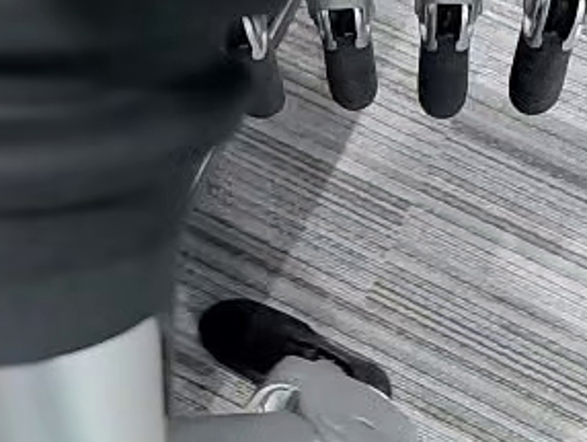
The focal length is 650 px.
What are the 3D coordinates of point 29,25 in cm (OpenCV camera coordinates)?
(-1.7, -1.3, 4.9)

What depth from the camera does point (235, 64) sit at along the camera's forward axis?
0.211 feet

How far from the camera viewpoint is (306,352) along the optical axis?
54.6 centimetres

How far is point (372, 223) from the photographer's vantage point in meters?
0.596

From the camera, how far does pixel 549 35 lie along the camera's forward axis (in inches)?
5.88

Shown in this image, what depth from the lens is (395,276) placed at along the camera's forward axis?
22.94 inches

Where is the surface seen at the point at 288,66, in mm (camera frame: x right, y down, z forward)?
(-2, -147, 644)

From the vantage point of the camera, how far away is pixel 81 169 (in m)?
0.055

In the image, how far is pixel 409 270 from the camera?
1.906ft

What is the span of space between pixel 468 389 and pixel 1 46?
21.83 inches

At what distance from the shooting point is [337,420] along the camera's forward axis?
11.90 inches

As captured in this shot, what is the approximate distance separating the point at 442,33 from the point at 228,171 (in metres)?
0.464

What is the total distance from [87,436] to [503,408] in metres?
0.532

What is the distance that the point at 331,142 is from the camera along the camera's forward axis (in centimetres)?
62.0

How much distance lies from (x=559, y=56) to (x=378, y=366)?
445 mm

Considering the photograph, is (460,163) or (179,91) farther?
(460,163)

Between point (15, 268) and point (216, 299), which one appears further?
point (216, 299)

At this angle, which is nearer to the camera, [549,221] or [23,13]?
[23,13]

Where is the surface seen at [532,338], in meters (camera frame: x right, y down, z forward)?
(0.213, 0.103, 0.547)

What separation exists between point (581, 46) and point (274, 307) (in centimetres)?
37.7

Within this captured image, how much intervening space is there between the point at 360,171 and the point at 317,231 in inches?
2.71
